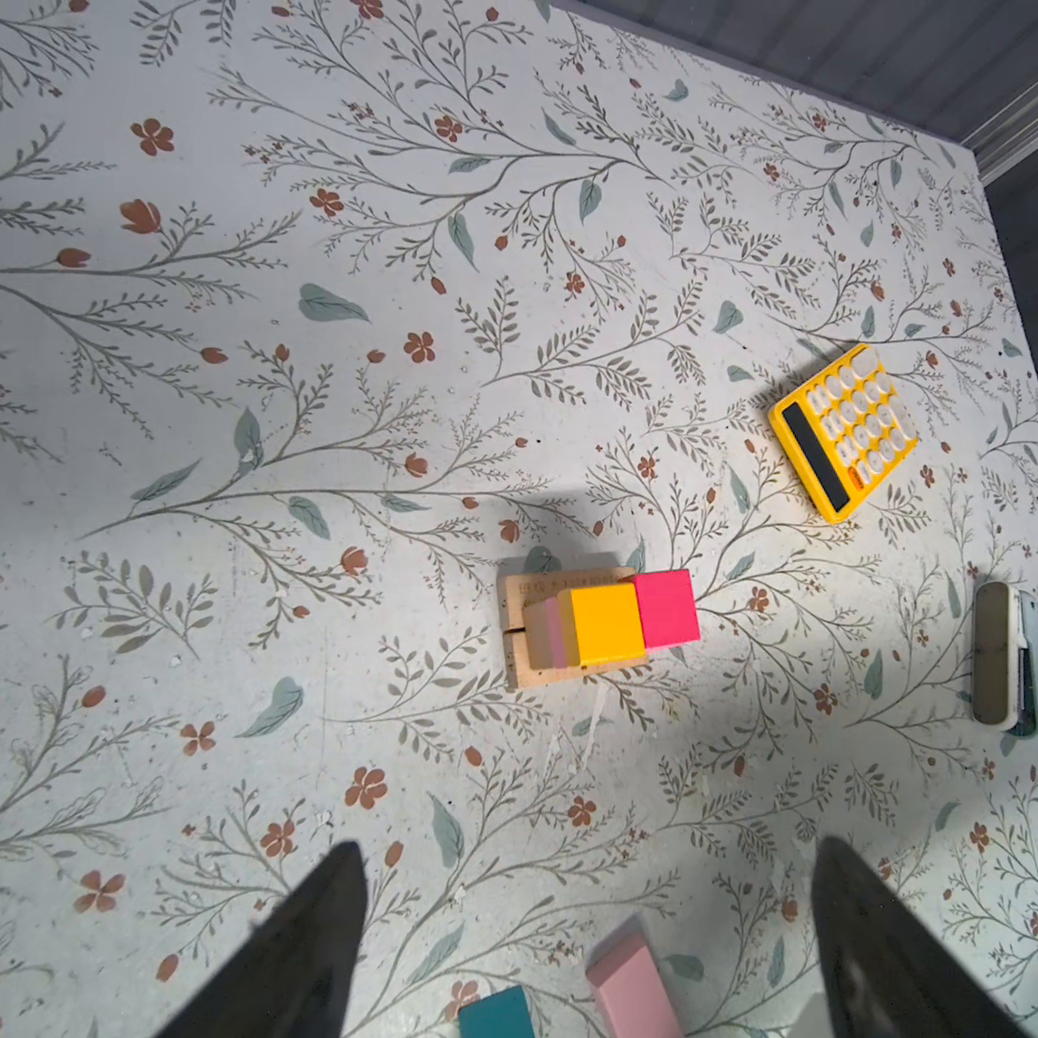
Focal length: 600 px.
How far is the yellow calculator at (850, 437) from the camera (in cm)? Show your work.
True size ~ 8.6 cm
Edge pixels: (813, 378), (879, 482)
Apparent size = sqrt((879 - 813)**2 + (482 - 378)**2) = 123 px
Depth = focal length * true size / apparent size = 600 * 8.6 / 123 = 42.0 cm
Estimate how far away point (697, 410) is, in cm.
38.7
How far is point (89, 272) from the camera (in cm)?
25.3
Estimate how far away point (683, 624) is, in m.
0.261
